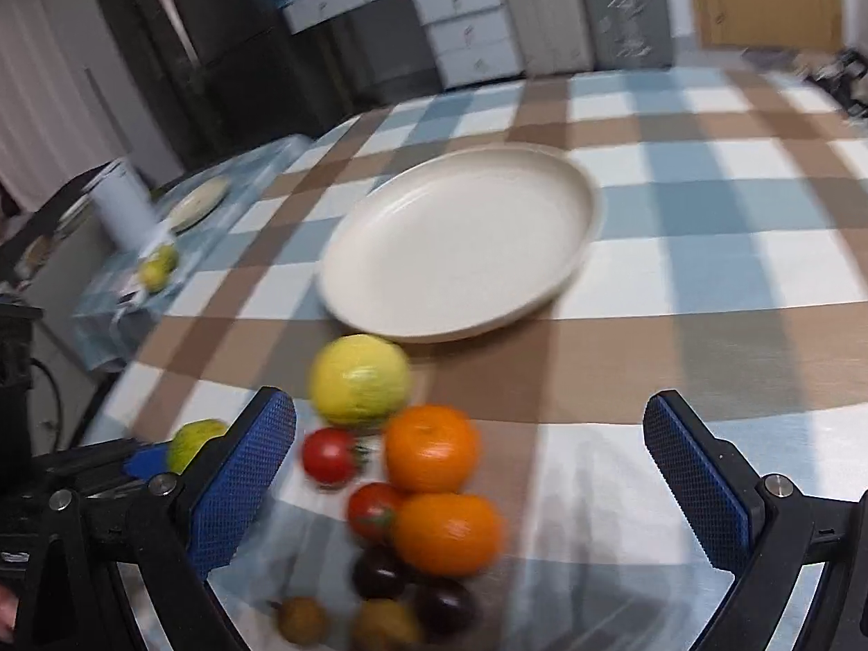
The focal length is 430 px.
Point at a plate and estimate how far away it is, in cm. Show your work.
Pixel: (457, 246)
Opposite edges: (320, 295), (597, 196)
Apparent span = √((597 − 320)² + (295 − 196)²) = 294 px
Actual span ≈ 19.1 cm
Distance = focal length × actual span / apparent span = 430 × 19.1 / 294 = 27.9 cm
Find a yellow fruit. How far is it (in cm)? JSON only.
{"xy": [362, 374], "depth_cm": 18.6}
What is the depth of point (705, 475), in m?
0.074
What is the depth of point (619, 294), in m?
0.230
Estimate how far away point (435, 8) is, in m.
1.499
